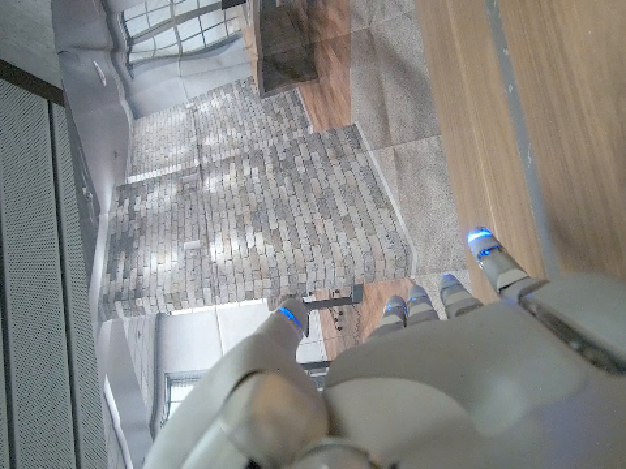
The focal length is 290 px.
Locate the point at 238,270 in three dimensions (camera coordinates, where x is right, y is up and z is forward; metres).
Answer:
(-0.151, -0.070, 0.617)

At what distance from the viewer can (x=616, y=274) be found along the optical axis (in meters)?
0.122

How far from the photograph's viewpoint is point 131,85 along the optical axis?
2.373 ft

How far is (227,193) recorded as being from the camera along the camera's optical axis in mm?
631

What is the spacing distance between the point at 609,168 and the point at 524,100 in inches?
3.38

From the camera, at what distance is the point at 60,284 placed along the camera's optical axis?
138.5 cm

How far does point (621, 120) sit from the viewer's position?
0.355 feet

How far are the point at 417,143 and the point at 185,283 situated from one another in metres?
0.543

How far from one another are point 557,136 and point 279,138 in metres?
0.502

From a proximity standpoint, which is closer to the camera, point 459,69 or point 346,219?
point 459,69

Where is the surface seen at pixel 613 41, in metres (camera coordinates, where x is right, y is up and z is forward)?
(0.122, 0.072, 0.108)

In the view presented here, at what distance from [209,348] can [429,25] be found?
67.2 cm

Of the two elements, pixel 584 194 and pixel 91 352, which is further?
pixel 91 352

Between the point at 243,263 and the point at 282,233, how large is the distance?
0.338 feet

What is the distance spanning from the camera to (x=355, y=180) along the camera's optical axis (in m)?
0.545

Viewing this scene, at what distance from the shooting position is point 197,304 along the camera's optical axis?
64.6 centimetres

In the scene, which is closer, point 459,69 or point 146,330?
point 459,69

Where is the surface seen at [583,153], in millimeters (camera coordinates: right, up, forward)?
(137, 38, 133)

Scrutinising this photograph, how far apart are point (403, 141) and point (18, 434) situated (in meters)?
1.599

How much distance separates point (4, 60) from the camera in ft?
4.499

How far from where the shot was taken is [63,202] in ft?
4.827

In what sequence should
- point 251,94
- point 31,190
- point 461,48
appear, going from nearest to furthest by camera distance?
point 461,48 < point 251,94 < point 31,190

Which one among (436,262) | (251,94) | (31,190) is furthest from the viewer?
(31,190)
